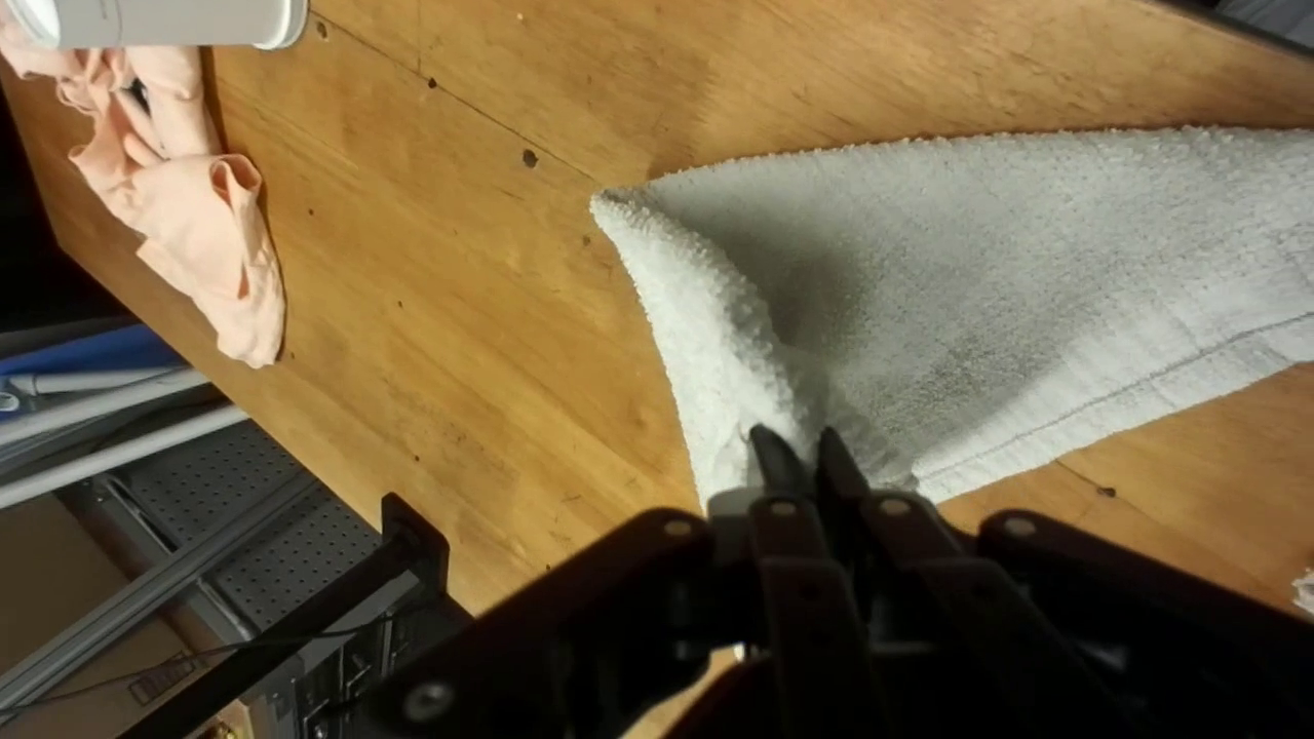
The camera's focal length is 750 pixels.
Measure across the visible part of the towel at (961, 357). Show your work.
True span: about 13.4 cm
Edge pixels: (950, 140), (968, 489)
Span in pixels = sqrt((968 - 950)^2 + (489 - 140)^2) = 349 px
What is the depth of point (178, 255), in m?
0.59
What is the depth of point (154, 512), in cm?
113.2
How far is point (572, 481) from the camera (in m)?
0.48
